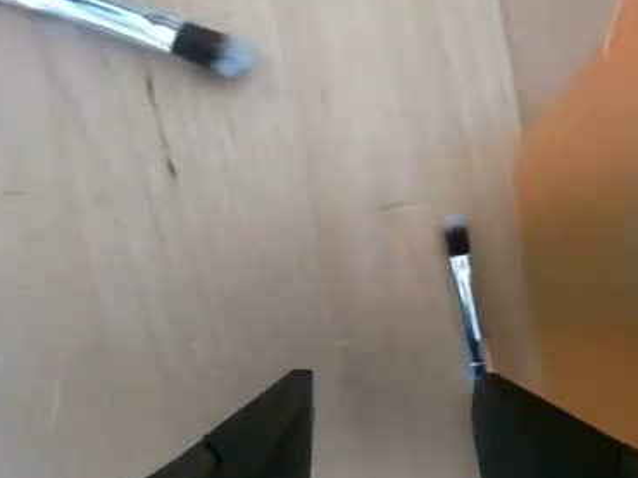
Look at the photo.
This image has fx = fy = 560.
the thin brush at [457, 242] alignment move from the gripper axis (centimeters; count right and up as positive) ... (1.0, 2.9)
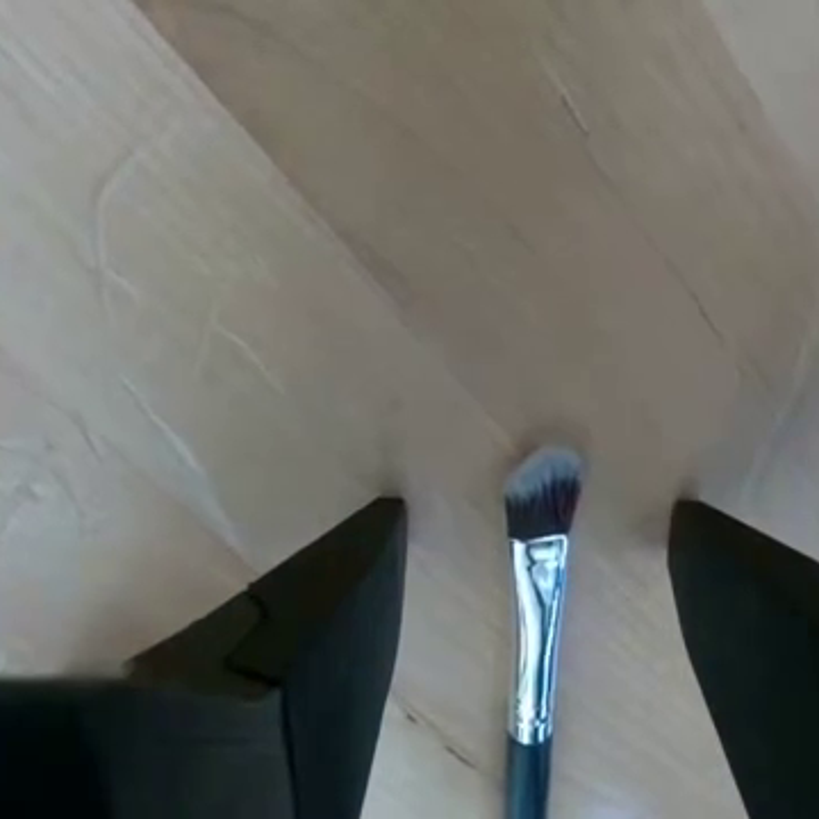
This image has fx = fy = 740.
the metal ferrule at [538, 556] alignment move from the gripper axis (centimeters; use signs: + is right and up) ... (-0.1, -0.4)
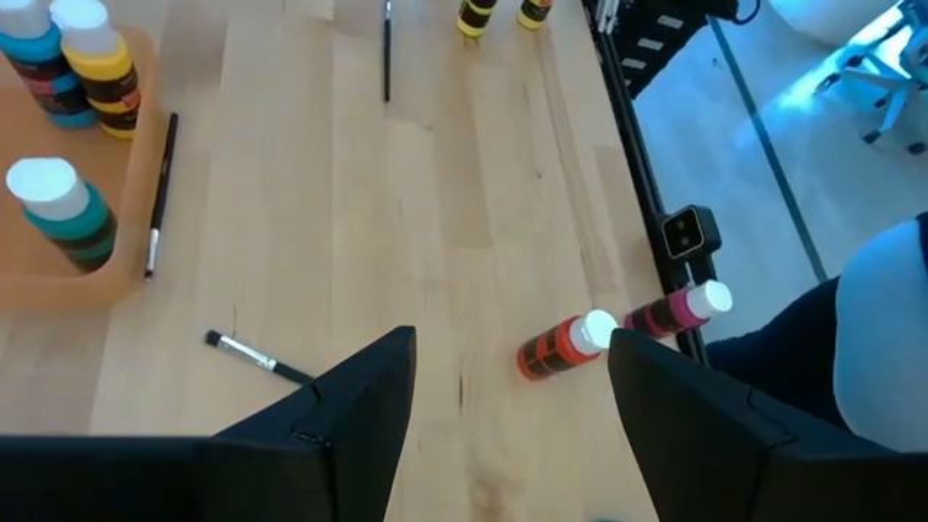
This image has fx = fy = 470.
the yellow paint bottle at [94, 50] alignment move from the gripper axis (centimeters; positive means right and up) ... (-23.6, 8.2)
